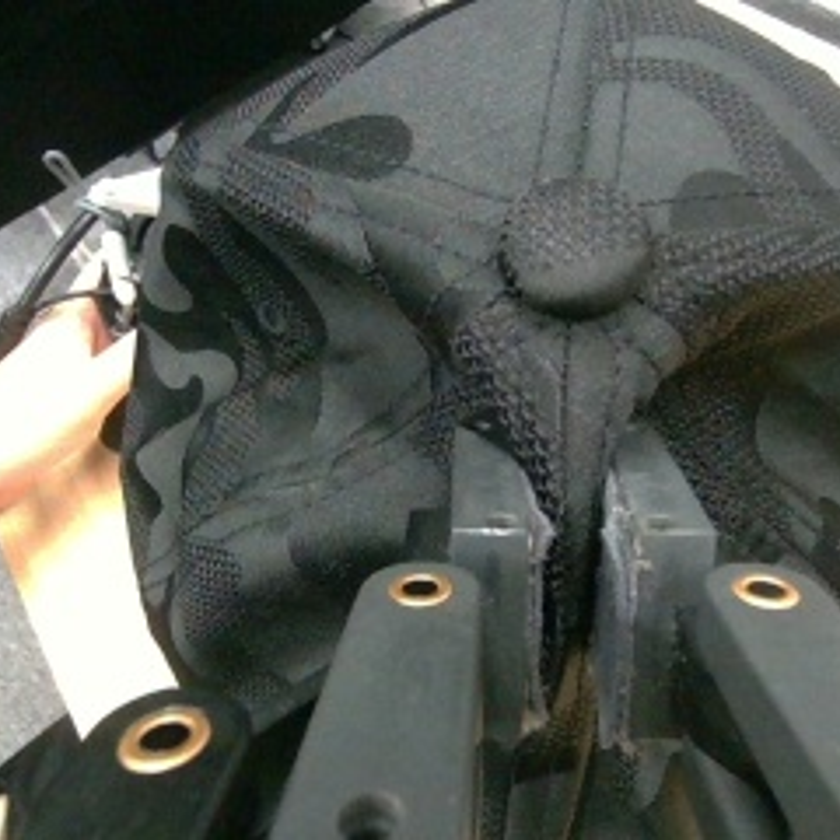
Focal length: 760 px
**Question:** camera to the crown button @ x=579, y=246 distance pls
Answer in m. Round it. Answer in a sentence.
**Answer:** The camera sees the crown button @ x=579, y=246 at a depth of 0.10 metres.

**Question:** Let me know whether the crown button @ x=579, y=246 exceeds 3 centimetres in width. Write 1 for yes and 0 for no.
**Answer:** 0

